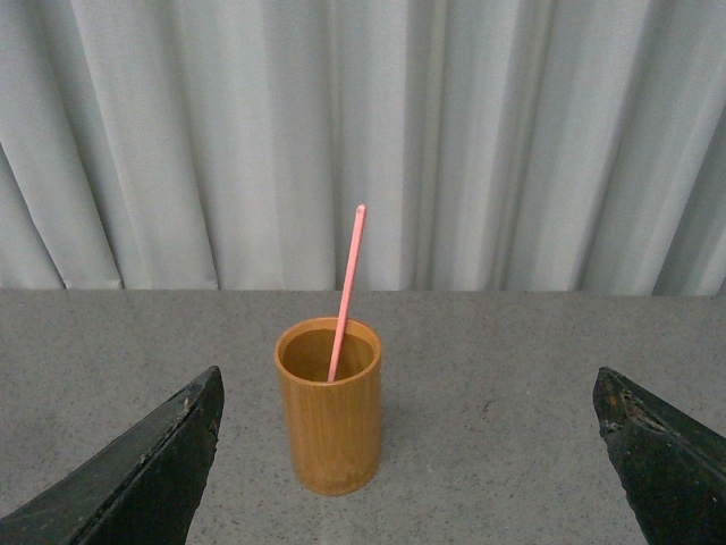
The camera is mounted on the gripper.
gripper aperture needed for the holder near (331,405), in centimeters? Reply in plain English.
To grasp the holder near (331,405), the gripper must open about 8 cm.
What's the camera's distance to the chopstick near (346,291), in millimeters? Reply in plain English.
Looking through the camera, the chopstick near (346,291) is about 369 mm away.
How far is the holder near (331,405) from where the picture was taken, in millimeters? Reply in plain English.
The holder near (331,405) lies at roughly 324 mm from the camera.
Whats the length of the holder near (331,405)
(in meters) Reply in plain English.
Taking its longest dimension, the holder near (331,405) measures about 0.15 m.
